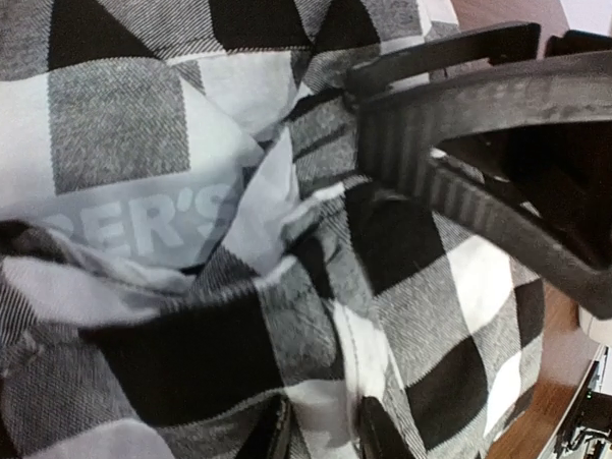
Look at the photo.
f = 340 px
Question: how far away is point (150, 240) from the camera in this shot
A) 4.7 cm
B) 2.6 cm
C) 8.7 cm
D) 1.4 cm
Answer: C) 8.7 cm

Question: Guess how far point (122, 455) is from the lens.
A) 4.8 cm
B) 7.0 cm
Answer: B) 7.0 cm

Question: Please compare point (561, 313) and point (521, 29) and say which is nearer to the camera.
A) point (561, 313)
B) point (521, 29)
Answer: B) point (521, 29)

